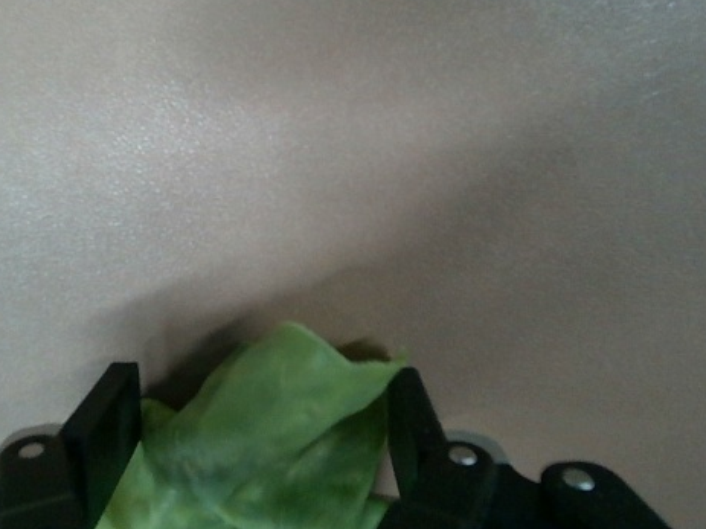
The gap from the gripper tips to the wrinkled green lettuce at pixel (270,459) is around 1.2 inches.
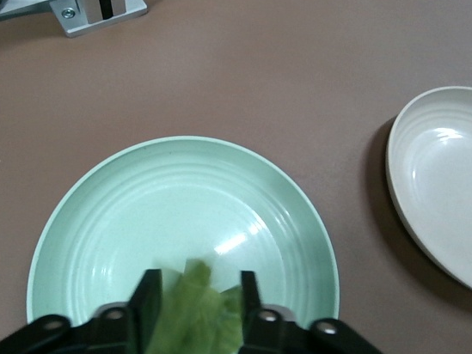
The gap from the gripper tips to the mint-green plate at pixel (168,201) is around 3.6 inches.
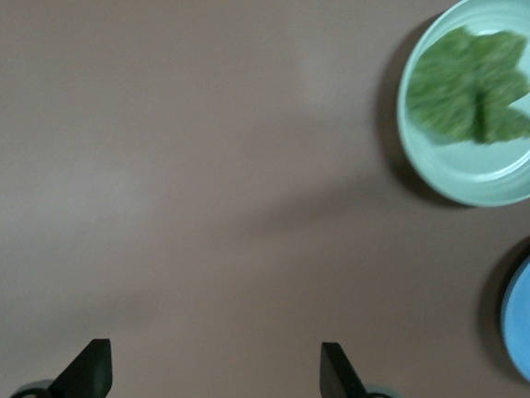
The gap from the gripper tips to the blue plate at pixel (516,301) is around 14.7 inches.
